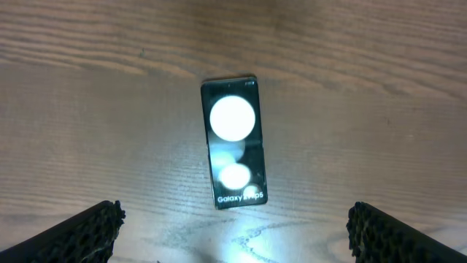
| the phone at (229, 95) from gripper fingertips | 20.8cm |
